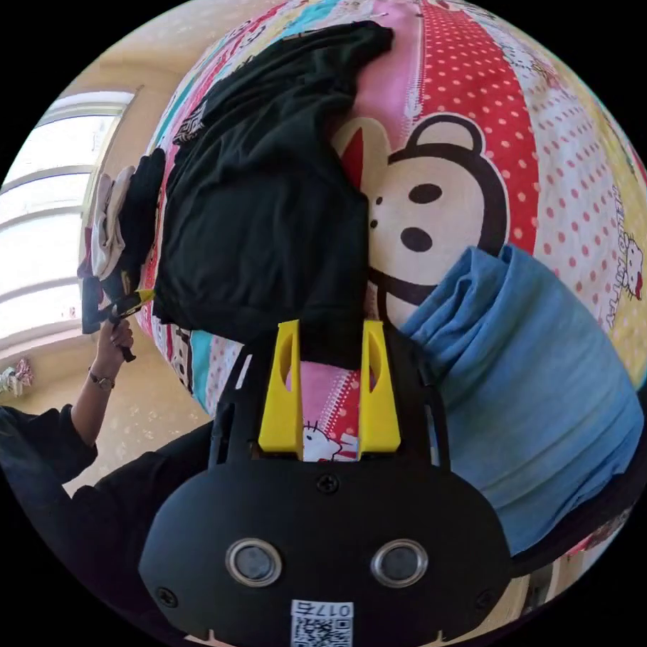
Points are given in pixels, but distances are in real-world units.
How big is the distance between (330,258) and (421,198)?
84mm

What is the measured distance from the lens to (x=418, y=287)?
12.8cm

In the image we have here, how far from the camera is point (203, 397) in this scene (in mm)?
302

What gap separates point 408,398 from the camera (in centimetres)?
7.2

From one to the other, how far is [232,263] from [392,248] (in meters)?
0.165

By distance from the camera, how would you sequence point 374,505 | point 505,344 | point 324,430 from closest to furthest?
point 374,505, point 505,344, point 324,430

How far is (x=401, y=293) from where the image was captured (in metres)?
0.135

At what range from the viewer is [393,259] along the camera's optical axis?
135mm

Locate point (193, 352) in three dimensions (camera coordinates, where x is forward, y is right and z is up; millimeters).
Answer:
(299, -224, -48)

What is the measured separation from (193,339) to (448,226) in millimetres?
363

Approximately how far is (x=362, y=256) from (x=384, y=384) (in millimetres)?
100

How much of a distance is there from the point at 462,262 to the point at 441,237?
2.3 cm

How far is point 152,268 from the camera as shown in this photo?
0.400 m

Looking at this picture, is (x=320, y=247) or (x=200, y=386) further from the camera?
(x=200, y=386)

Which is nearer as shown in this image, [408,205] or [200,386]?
[408,205]

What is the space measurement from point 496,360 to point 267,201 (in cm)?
23.0

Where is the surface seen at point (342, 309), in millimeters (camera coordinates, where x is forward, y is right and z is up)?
(152, 14, 10)

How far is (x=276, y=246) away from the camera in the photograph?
17.4 centimetres

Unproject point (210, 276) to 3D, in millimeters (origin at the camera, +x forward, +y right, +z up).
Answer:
(218, -138, 58)

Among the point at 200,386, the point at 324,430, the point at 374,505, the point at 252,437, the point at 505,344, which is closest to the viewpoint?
the point at 374,505

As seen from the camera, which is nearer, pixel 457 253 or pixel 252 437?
pixel 252 437

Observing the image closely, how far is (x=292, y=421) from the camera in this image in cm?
6.6

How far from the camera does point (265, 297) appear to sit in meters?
0.188
